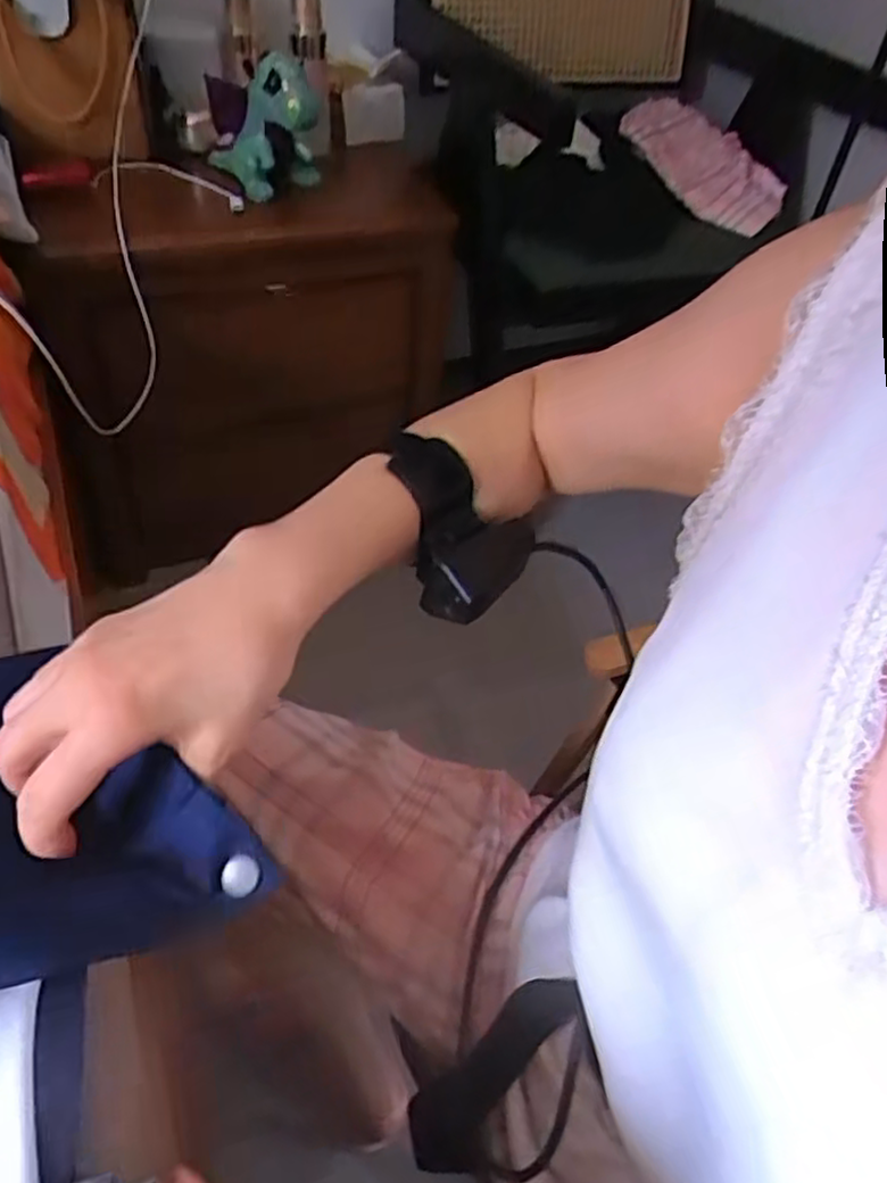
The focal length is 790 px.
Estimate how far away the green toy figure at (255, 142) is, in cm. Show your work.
Endpoints: (264, 55), (264, 202)
True size ~ 16.8 cm
Size in pixels = 202 - 55 = 147 px
Distance = focal length * true size / size in pixels = 790 * 16.8 / 147 = 90.3 cm
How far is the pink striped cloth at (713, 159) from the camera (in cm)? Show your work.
Endpoints: (638, 103), (762, 230)
True size ~ 25.2 cm
Size in pixels = sqrt((762 - 638)**2 + (230 - 103)**2) = 177 px
Distance = focal length * true size / size in pixels = 790 * 25.2 / 177 = 112.5 cm
